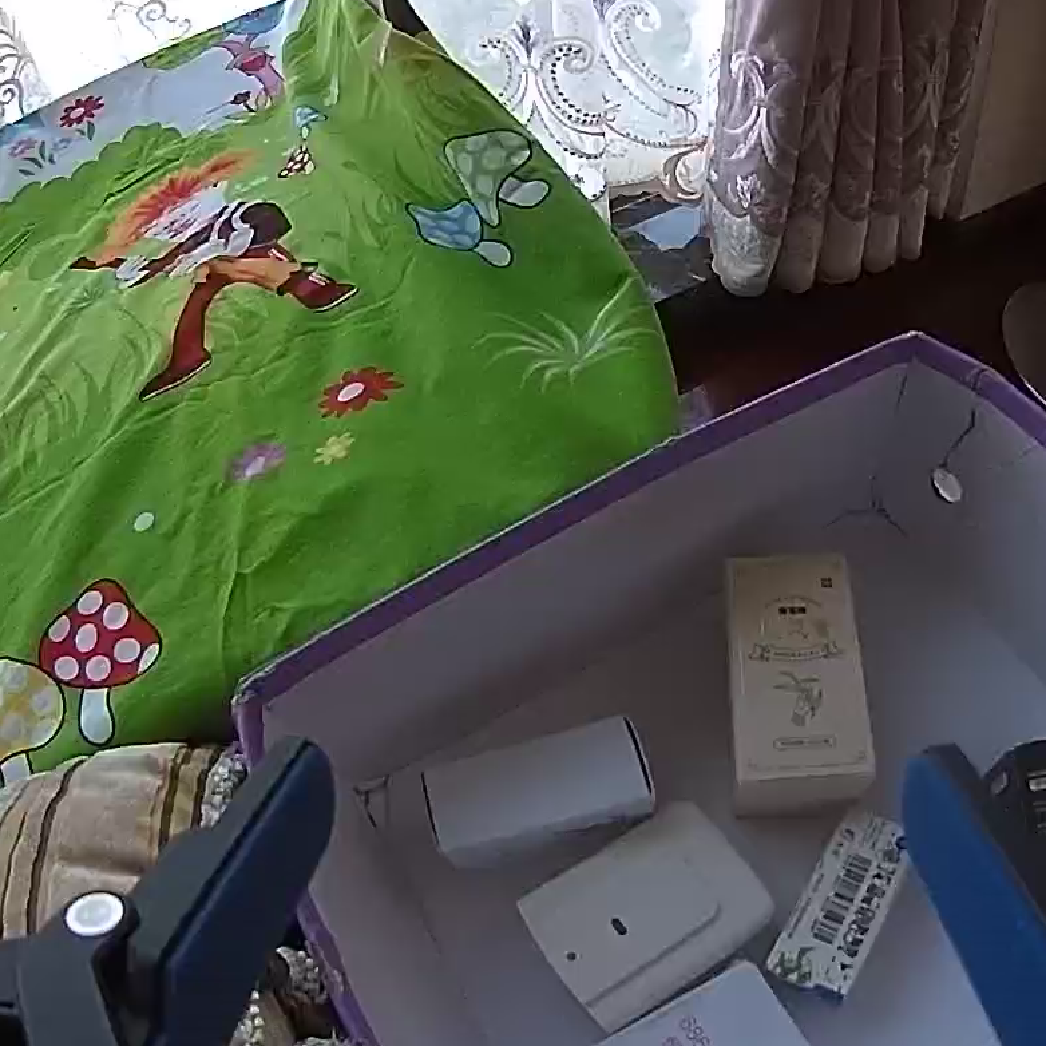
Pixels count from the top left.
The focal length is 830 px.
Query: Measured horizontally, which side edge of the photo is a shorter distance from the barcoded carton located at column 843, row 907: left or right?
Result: right
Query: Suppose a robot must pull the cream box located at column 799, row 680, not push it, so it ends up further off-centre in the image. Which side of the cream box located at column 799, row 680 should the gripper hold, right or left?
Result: right
